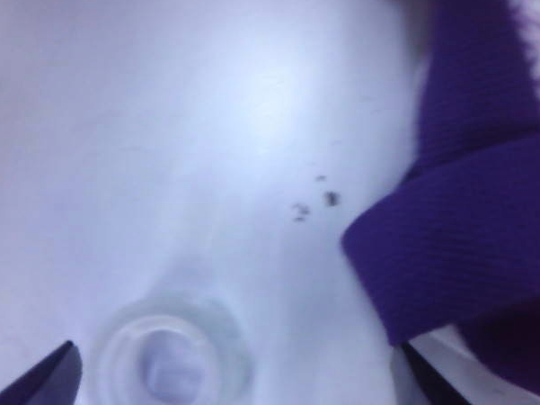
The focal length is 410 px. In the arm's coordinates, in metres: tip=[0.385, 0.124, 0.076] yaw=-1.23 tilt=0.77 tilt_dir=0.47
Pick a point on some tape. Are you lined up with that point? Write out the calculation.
Tape: pixel (172, 355)
Where the gripper would land if lowered vertically: (265, 325)
Error right in the picture ≈ -0.032 m
Error up in the picture ≈ -0.011 m
Picture right, in the arm's axes = (cos(yaw), sin(yaw)) = (cos(-1.23), sin(-1.23)) = (0.334, -0.942)
Picture up, in the arm's axes = (-sin(yaw), cos(yaw)) = (0.942, 0.334)
Move = error right × picture right + error up × picture up = -0.032 × (0.334, -0.942) + (-0.011) × (0.942, 0.334) = (-0.021, 0.026) m
Target = tip + move = (0.385, 0.124) + (-0.021, 0.026) = (0.364, 0.150) m
Distance to move = √((-0.021)² + 0.026²) = 0.033 m
Lined up (within 0.02 m)? 0.033 ≥ 0.02, so no
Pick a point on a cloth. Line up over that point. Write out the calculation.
Cloth: pixel (472, 207)
Where the gripper would land if lowered vertically: (265, 325)
Error right in the picture ≈ 0.052 m
Error up in the picture ≈ 0.032 m
Picture right, in the arm's axes = (cos(yaw), sin(yaw)) = (cos(-1.23), sin(-1.23)) = (0.334, -0.942)
Picture up, in the arm's axes = (-sin(yaw), cos(yaw)) = (0.942, 0.334)
Move = error right × picture right + error up × picture up = 0.052 × (0.334, -0.942) + 0.032 × (0.942, 0.334) = (0.048, -0.038) m
Target = tip + move = (0.385, 0.124) + (0.048, -0.038) = (0.433, 0.086) m
Distance to move = √(0.048² + (-0.038)²) = 0.061 m
Already lined up (within 0.02 m)? 0.061 ≥ 0.02, so no
